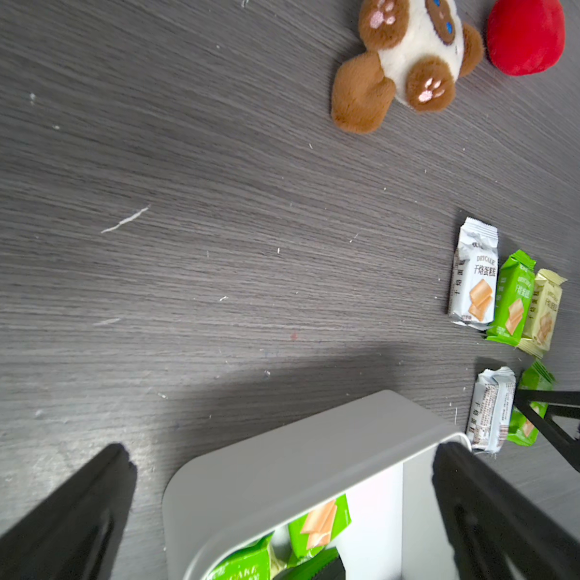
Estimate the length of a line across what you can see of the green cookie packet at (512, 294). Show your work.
True span ≈ 8.3 cm
Edges: (503, 342), (522, 251)
Apparent span = √((522 − 503)² + (342 − 251)²) = 93 px
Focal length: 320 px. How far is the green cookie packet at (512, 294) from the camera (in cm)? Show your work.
Depth = focal length × true span ÷ apparent span = 320 × 8.3 ÷ 93 = 28.6 cm
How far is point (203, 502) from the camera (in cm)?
15.0
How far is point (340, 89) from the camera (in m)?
0.196
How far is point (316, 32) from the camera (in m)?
0.193
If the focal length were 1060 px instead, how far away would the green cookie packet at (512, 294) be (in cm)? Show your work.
Depth = focal length × true span ÷ apparent span = 1060 × 8.3 ÷ 93 = 94.6 cm
